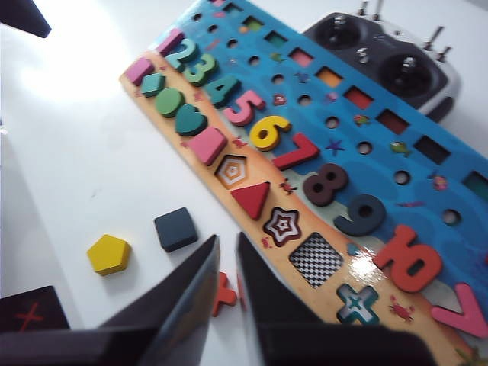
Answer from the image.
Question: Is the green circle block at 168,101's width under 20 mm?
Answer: nope

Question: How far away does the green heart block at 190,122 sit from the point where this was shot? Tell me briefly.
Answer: Roughly 358 mm from the viewpoint.

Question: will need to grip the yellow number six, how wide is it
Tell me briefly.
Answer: Something like 37 mm.

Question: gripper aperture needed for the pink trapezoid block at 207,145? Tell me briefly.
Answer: Best guess: 33 mm.

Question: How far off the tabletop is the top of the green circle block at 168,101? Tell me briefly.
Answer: It reaches 19 mm.

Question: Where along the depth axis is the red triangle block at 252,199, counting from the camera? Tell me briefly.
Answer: The depth is 309 mm.

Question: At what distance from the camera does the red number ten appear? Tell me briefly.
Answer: 253 mm, roughly.

